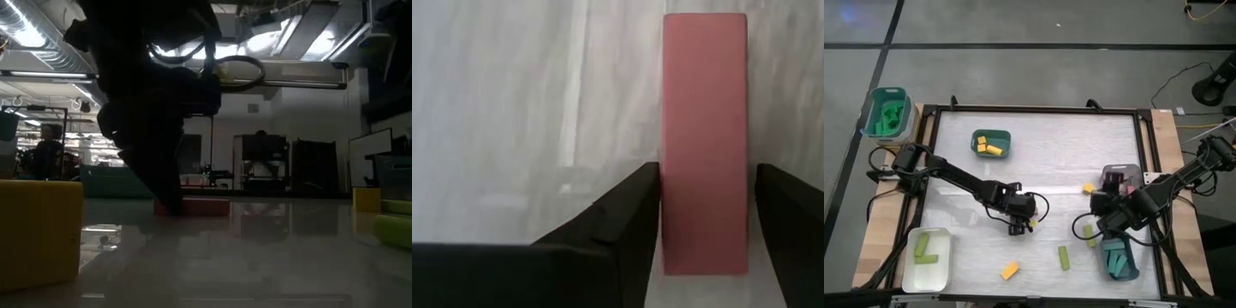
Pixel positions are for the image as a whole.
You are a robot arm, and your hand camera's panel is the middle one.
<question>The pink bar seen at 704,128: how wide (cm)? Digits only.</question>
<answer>2.2</answer>
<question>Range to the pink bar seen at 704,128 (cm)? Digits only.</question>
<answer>9.1</answer>
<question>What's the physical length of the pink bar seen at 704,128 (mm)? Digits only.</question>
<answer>69</answer>
